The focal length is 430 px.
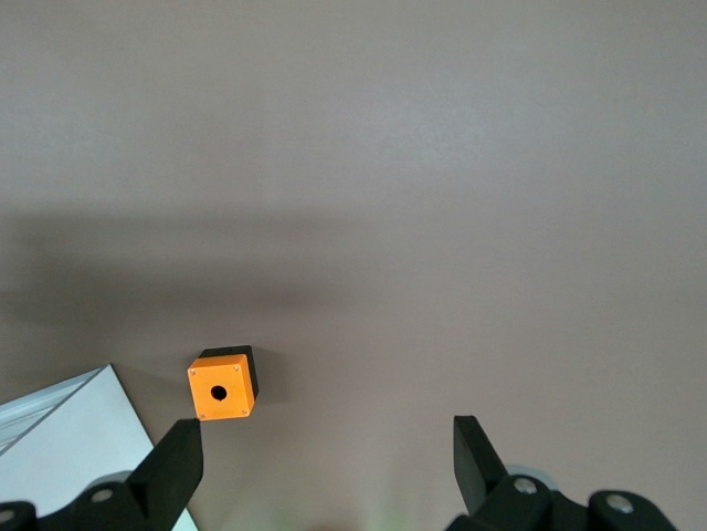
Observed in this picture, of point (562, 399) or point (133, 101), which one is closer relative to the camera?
point (133, 101)

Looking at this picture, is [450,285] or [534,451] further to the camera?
[534,451]

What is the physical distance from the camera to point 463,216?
0.57m

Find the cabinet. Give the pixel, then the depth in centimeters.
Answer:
[66, 443], 49.2 centimeters

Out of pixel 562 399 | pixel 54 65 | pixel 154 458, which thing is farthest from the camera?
pixel 562 399

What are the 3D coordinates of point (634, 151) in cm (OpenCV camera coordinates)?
(36.1, -15.1, 55.0)

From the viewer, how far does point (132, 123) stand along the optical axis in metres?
0.54

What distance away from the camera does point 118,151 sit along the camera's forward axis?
21.70 inches

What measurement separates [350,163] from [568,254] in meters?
0.32

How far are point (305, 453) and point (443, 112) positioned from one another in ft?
1.74

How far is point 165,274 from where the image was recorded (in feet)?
1.94

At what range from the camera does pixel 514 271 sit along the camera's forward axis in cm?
58.8

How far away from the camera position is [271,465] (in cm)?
66.1

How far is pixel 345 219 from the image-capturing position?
1.877 ft

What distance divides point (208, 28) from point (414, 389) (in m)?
0.55

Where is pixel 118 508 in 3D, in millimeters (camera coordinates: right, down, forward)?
(-56, 56, 99)

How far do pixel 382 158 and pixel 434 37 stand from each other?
15.8cm

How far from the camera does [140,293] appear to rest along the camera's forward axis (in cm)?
59.6
